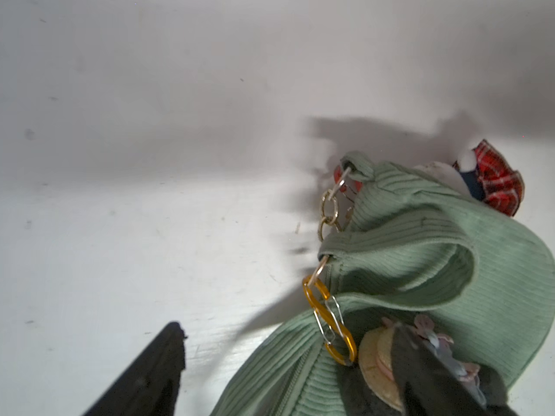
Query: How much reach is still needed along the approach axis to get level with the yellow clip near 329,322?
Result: Close to 5.8 cm.
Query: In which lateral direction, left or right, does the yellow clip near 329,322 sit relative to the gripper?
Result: I'd say right.
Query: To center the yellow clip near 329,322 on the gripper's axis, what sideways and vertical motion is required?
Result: The gripper should go 2.4 cm right and 6.9 cm down.
